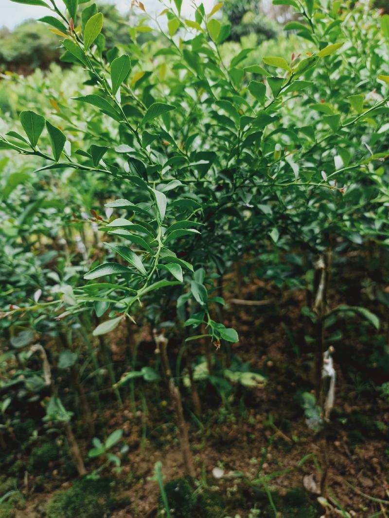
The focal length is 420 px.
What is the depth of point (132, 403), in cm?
85.3
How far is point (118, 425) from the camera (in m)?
0.84
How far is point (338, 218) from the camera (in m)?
0.61
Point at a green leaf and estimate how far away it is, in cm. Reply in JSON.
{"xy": [107, 270], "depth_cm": 39.2}
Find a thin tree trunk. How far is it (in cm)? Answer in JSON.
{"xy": [319, 356], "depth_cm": 68.3}
